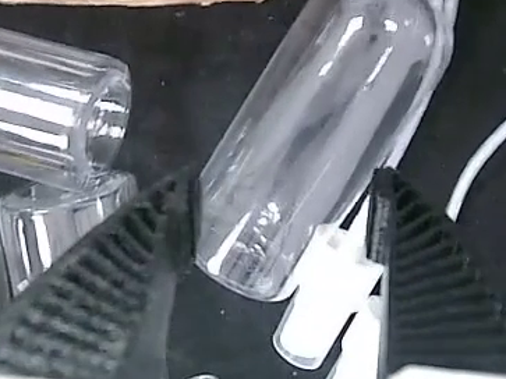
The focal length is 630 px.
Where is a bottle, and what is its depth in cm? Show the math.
Pixel: (364, 53)
Endpoints: (269, 63), (392, 145)
Apparent size = sqrt((392 - 269)**2 + (145 - 63)**2) = 148 px
Real size ~ 4.1 cm
Distance from the camera = focal length * real size / apparent size = 630 * 4.1 / 148 = 17.5 cm
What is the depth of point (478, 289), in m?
0.10
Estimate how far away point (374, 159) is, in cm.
17.3
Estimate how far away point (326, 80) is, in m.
0.16
